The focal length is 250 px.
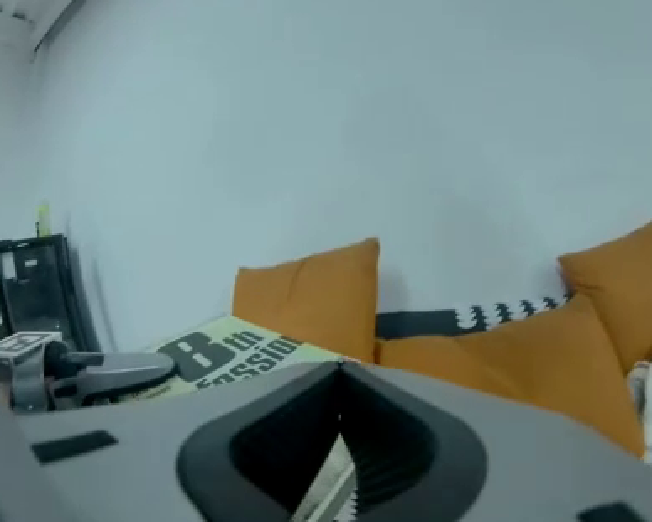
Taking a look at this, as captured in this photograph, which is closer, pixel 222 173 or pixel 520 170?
pixel 520 170

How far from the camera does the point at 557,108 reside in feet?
1.595

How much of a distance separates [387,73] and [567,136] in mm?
556

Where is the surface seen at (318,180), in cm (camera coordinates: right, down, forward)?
(-2.4, -23.3, 71.2)

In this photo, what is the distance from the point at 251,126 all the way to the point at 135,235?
2.319 ft

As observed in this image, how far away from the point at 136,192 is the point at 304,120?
2.609 feet

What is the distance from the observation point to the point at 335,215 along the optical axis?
71.7 cm

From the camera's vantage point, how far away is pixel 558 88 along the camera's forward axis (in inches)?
18.62

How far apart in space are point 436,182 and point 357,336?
0.450 metres

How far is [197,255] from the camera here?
2.914ft

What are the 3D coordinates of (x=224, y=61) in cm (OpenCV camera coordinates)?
(-38.0, -71.1, 73.4)

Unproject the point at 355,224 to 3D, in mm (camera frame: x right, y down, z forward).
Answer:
(82, -104, 705)

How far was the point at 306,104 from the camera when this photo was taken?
68.3 centimetres

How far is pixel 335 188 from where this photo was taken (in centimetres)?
70.4

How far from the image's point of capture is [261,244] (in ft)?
2.627

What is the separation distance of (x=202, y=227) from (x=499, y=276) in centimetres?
96.6

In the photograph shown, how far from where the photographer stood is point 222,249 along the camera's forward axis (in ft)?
2.789

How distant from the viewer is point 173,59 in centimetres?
79.3

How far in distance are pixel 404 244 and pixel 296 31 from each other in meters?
0.772

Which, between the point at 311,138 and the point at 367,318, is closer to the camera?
the point at 367,318

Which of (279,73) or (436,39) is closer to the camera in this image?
(436,39)
